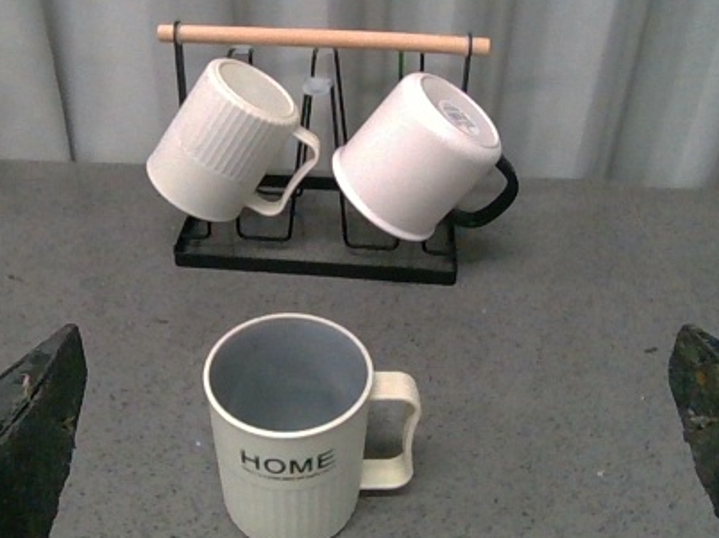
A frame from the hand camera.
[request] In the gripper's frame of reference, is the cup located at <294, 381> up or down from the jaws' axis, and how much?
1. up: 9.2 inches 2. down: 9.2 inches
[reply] 2
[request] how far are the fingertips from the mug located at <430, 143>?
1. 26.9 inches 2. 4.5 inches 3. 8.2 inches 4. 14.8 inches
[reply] 4
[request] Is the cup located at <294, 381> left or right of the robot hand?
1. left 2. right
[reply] 1
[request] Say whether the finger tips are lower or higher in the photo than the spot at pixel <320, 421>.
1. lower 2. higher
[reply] 2
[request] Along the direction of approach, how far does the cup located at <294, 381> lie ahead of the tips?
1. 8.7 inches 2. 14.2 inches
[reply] 1
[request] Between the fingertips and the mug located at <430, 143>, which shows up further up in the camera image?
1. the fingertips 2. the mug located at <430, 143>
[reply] 2
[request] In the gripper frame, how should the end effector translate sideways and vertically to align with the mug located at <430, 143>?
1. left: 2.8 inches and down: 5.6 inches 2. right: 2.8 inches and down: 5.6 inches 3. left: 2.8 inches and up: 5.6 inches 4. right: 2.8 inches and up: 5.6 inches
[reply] 2
